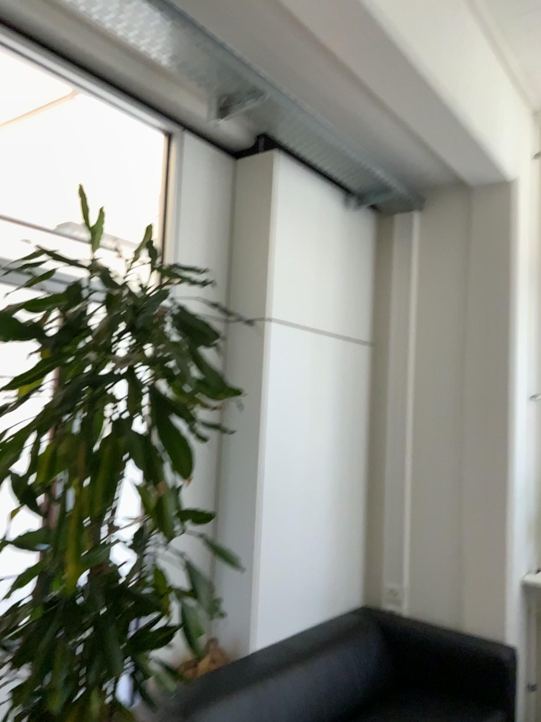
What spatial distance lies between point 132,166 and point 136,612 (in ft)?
11.1

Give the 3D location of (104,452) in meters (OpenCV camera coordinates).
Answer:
(-0.42, 0.23, 1.53)

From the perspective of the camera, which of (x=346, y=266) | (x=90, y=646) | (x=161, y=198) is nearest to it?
(x=90, y=646)

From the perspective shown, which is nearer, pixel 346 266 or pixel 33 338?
pixel 33 338

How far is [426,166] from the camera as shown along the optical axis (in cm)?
318

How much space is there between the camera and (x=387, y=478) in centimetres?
356

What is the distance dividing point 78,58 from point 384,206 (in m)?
1.94

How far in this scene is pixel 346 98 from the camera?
8.42 feet

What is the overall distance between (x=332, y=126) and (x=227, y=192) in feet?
1.94

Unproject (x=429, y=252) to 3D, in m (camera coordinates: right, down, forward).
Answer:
(0.93, -0.63, 3.56)

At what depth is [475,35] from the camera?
2.81 metres

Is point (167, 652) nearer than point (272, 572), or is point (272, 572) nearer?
point (167, 652)

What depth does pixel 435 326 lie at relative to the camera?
3.49 m

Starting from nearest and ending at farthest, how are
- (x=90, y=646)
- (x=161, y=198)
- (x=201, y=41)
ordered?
(x=90, y=646)
(x=201, y=41)
(x=161, y=198)

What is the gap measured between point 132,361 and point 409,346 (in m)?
2.27

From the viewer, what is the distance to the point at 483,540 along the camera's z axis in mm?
3218

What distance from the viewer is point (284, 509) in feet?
9.84

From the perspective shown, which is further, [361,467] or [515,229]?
[361,467]

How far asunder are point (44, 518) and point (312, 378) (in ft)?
5.22

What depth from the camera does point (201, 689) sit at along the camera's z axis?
2.35m

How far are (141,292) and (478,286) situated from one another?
7.11 ft

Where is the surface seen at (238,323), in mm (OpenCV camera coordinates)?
(-152, -176, 2900)

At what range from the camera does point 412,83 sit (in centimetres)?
236
